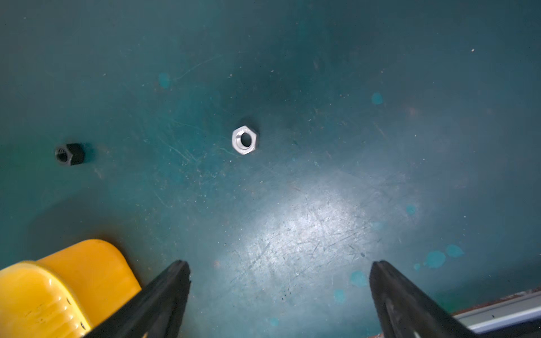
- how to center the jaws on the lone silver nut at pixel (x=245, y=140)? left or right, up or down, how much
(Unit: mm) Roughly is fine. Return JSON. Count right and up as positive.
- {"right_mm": -29, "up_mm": 24}
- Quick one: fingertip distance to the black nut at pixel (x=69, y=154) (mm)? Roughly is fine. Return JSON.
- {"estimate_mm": 271}
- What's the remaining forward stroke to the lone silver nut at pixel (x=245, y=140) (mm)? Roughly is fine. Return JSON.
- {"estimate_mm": 121}
